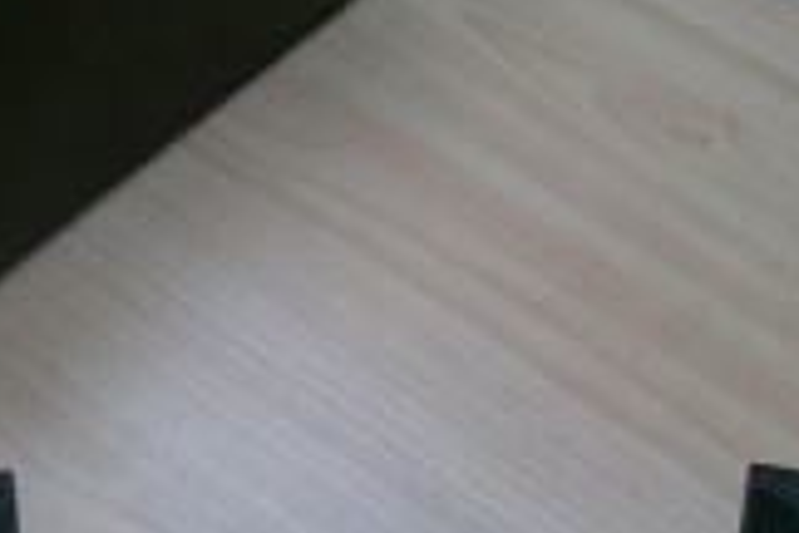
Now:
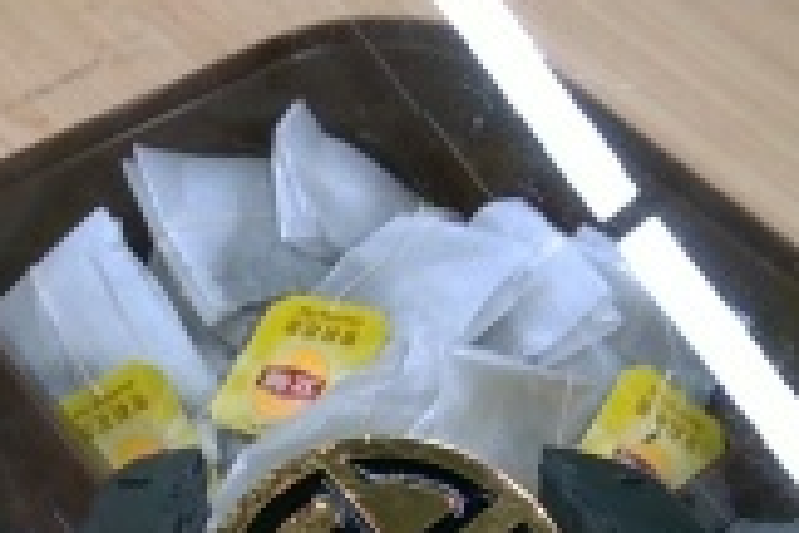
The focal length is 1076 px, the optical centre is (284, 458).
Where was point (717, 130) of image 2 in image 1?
out of view
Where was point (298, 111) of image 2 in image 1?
out of view
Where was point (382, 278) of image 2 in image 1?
out of view
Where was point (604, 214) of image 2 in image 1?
out of view
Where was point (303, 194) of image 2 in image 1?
out of view
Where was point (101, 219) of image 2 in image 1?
out of view
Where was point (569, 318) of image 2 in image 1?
out of view
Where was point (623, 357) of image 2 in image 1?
out of view
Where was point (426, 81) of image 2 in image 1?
out of view
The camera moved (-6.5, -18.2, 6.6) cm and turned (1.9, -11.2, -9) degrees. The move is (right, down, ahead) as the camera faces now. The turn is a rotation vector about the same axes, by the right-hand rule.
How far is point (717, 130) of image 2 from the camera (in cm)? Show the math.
Match in image 1: out of view, so can't triangulate
Estimated depth ≈ 31.2 cm
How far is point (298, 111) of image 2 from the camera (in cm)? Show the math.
Match in image 1: out of view, so can't triangulate
Estimated depth ≈ 23.8 cm
